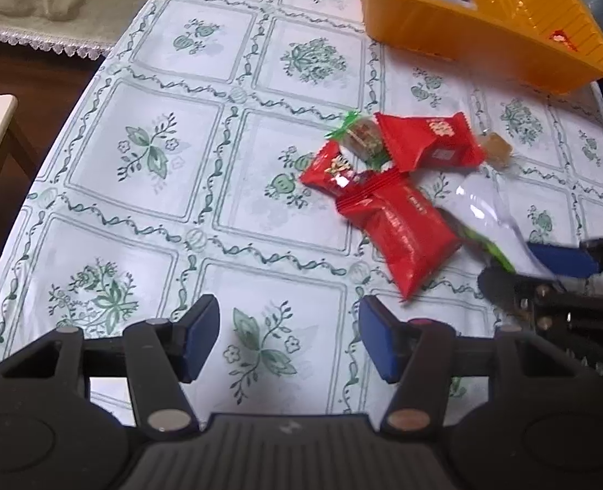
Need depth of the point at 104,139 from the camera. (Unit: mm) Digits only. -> 216
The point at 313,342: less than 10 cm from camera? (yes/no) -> No
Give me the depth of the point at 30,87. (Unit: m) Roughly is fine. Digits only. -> 1.07
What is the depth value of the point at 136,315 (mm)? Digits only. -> 188
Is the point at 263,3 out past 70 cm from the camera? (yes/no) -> No
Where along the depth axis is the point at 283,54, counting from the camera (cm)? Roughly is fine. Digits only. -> 27
